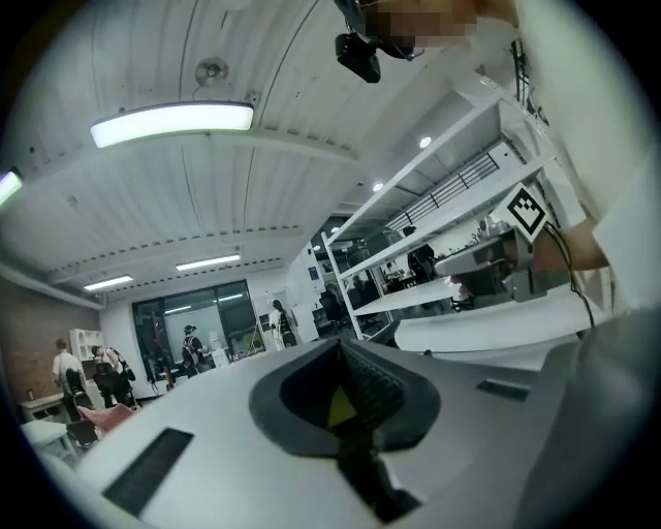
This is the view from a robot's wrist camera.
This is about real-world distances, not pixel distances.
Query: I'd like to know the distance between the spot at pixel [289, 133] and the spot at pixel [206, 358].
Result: I get 4.49 m.
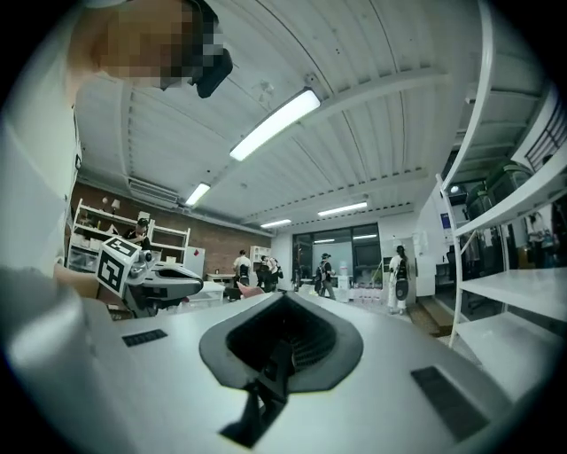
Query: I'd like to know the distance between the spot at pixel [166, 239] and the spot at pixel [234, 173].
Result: I get 3.08 m.
